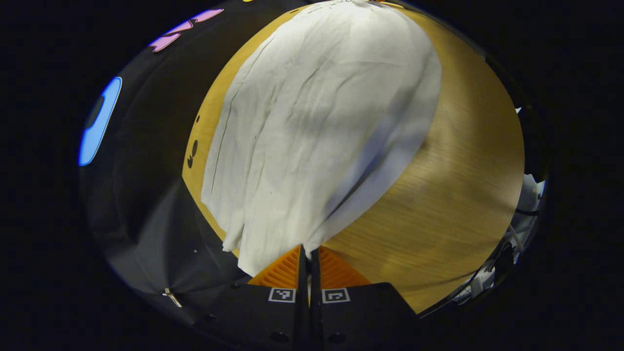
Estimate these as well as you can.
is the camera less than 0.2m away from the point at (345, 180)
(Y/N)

Y

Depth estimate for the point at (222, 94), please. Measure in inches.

12.6in

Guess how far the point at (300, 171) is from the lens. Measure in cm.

15.7cm

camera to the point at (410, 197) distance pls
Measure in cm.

11.3cm

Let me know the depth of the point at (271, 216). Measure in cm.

16.9cm

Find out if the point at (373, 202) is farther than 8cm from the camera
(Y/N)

Y

